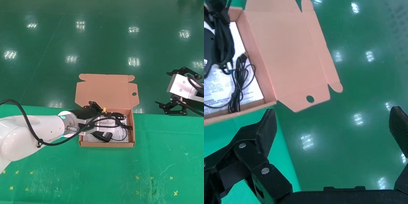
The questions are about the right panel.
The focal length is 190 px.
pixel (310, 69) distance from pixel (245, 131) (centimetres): 40.9
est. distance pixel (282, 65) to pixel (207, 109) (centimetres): 19.4
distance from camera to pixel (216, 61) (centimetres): 40.4
